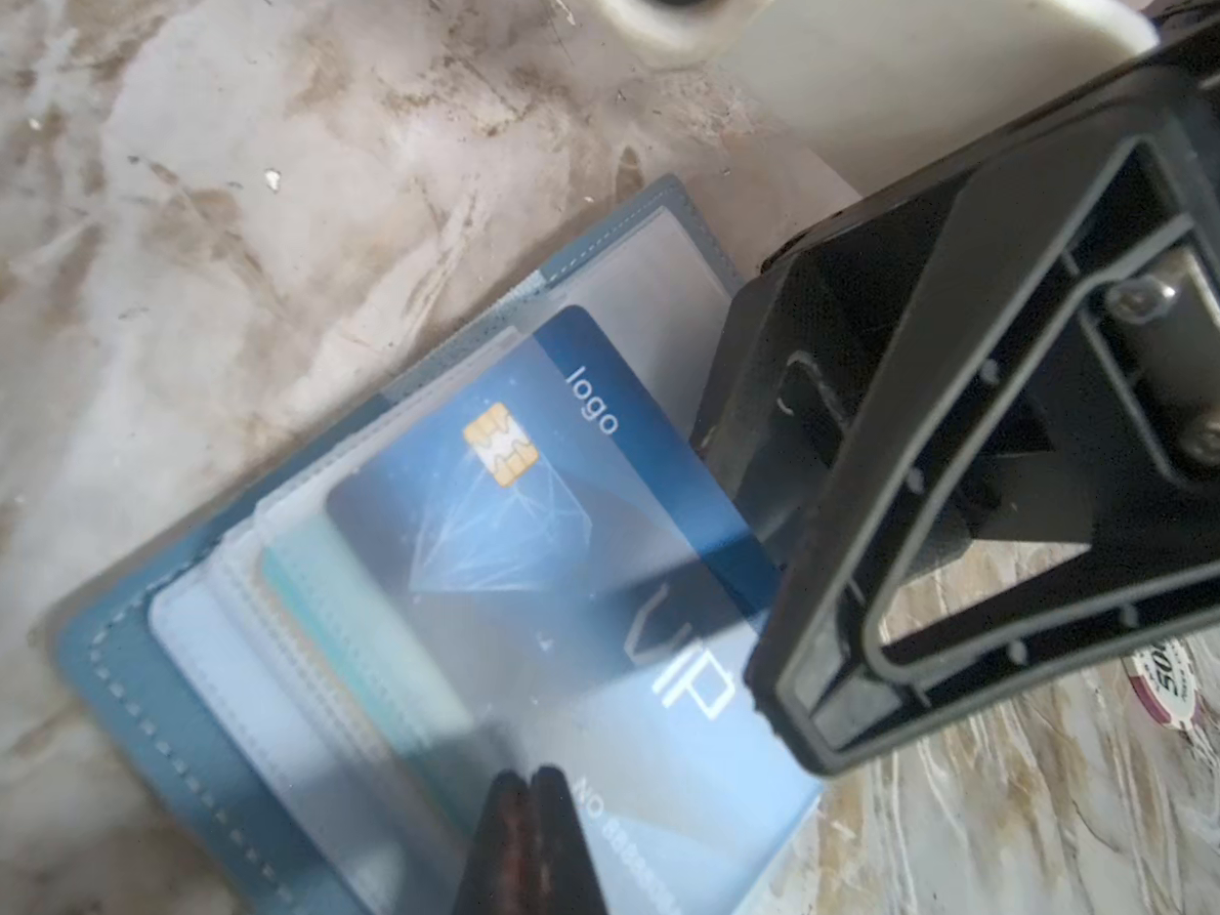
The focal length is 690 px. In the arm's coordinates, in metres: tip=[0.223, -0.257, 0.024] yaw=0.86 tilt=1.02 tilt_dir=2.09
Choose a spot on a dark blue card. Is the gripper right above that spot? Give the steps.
Dark blue card: at (514, 523)
Going straight down, the gripper lands at: (470, 821)
Error right in the picture ≈ -0.003 m
Error up in the picture ≈ 0.038 m
Picture right, in the arm's axes = (cos(yaw), sin(yaw)) = (cos(0.86), sin(0.86)) = (0.652, 0.758)
Picture up, in the arm's axes = (-sin(yaw), cos(yaw)) = (-0.758, 0.652)
Move = error right × picture right + error up × picture up = -0.003 × (0.652, 0.758) + 0.038 × (-0.758, 0.652) = (-0.031, 0.023) m
Goal = tip + move = (0.223, -0.257) + (-0.031, 0.023) = (0.192, -0.234) m
Distance to move = √((-0.031)² + 0.023²) = 0.039 m
Lined up (within 0.02 m)? 0.039 ≥ 0.02, so no
